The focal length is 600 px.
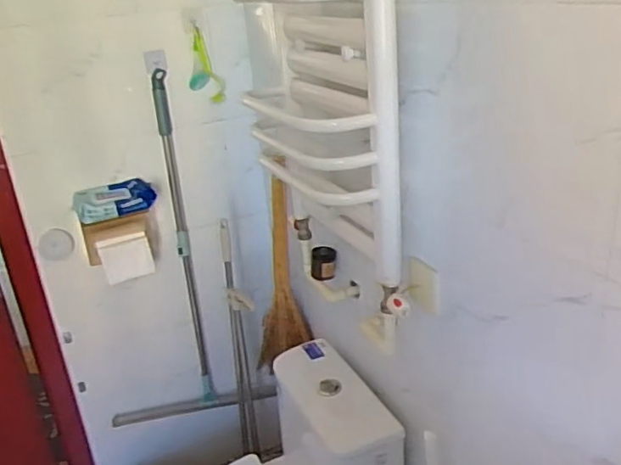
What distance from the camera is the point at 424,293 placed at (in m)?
1.10

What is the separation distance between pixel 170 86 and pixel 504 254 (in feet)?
3.46

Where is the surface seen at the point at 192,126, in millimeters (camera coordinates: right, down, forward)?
(-325, -292, 1635)

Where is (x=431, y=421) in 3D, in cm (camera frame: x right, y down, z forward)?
(25.0, 39.0, 123.0)

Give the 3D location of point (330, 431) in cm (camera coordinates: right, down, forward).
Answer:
(4.4, 44.1, 132.0)

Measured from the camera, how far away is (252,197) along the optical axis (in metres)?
1.83

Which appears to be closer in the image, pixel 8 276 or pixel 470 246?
pixel 470 246

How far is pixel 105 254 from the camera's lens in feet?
5.09

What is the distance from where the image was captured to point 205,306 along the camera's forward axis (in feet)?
6.05

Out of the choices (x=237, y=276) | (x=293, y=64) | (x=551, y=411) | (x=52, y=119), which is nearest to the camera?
(x=551, y=411)

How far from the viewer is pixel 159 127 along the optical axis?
1.59 meters

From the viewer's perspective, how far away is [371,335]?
4.011 ft

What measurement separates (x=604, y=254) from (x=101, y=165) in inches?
49.93

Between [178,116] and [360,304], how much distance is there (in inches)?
27.75

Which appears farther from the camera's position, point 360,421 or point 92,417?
point 92,417

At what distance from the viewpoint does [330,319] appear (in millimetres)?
1608

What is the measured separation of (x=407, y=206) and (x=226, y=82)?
2.629 ft

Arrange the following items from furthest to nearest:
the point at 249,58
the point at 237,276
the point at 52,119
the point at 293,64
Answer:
the point at 237,276, the point at 249,58, the point at 52,119, the point at 293,64

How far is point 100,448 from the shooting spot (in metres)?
1.82

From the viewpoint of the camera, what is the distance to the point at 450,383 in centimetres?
115.4

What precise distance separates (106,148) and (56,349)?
63.7 centimetres

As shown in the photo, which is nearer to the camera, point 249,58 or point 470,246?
point 470,246

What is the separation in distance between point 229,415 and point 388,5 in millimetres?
1532
